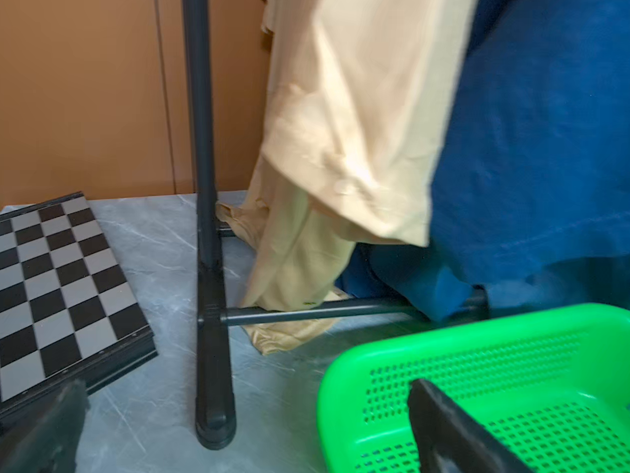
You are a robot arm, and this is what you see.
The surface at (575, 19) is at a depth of 16 centimetres.
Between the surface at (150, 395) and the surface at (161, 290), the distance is 14 centimetres.
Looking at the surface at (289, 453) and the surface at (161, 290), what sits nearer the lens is the surface at (289, 453).
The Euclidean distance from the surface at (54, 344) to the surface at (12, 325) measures 6 centimetres.
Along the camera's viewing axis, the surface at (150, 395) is 34 centimetres out.
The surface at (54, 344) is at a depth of 32 centimetres.
